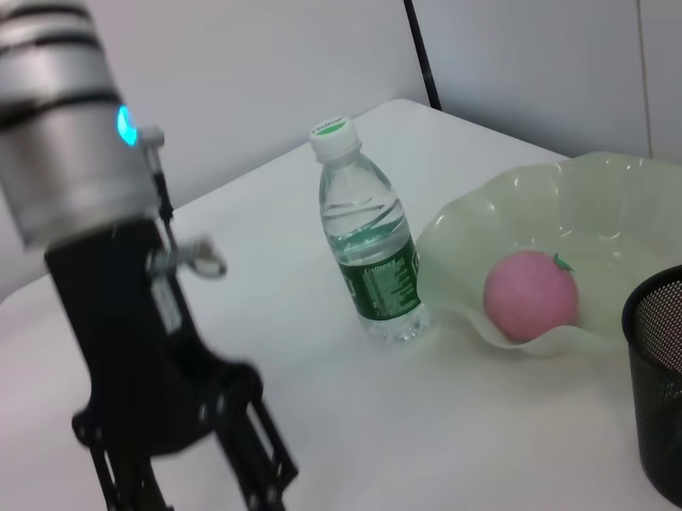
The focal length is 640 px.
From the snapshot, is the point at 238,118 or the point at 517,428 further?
the point at 238,118

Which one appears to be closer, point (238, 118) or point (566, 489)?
point (566, 489)

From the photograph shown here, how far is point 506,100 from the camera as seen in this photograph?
2.424 feet

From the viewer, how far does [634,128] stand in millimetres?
567

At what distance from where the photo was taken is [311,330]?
55.0 cm

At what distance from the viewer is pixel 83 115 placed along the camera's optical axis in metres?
0.28

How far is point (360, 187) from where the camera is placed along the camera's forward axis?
0.44m

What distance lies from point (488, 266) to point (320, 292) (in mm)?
158

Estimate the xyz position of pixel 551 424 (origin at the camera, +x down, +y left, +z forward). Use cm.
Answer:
(10.3, -12.5, 39.9)

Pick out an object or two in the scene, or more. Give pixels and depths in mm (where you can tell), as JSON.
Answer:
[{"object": "peach", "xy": [531, 295], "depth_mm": 422}, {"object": "bottle", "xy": [373, 250], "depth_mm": 454}, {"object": "black mesh pen holder", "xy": [659, 373]}, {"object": "green fruit plate", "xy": [597, 197], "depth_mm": 519}]

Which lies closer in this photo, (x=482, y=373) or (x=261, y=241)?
(x=482, y=373)

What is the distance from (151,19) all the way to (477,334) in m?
0.54

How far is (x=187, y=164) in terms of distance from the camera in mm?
850

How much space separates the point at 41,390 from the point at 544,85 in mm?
572

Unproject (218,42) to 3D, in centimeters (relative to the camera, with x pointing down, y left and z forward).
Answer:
(-26.2, 15.7, 79.0)

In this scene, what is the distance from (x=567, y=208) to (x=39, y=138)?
0.40 meters

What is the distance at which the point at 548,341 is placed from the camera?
39.7cm

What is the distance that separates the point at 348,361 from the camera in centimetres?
50.4
